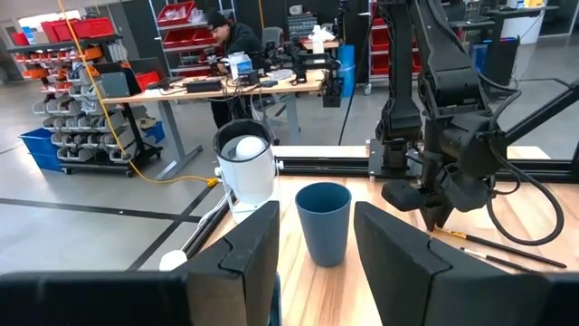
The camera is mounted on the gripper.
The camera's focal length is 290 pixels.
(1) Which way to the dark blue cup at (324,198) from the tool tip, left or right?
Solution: right
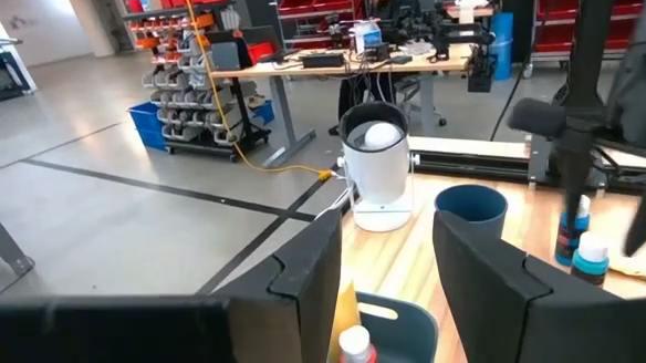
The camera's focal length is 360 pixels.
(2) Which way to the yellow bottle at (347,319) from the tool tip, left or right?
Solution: left
